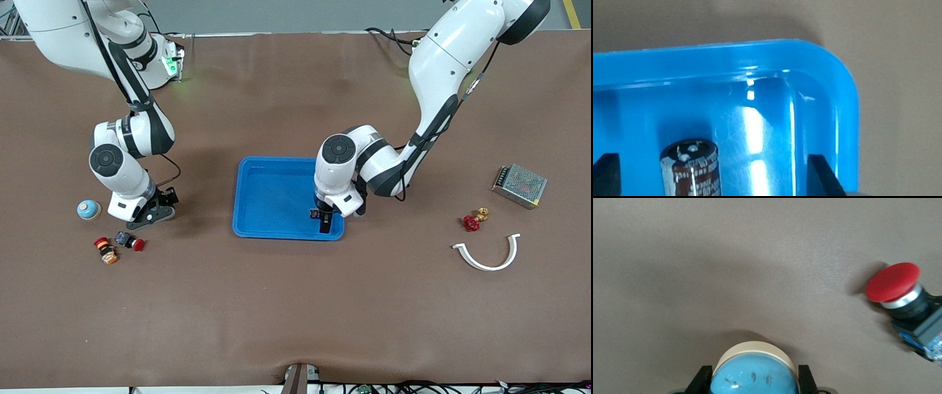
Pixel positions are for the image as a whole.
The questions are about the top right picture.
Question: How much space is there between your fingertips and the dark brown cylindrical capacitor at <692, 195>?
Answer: It's 0.7 inches.

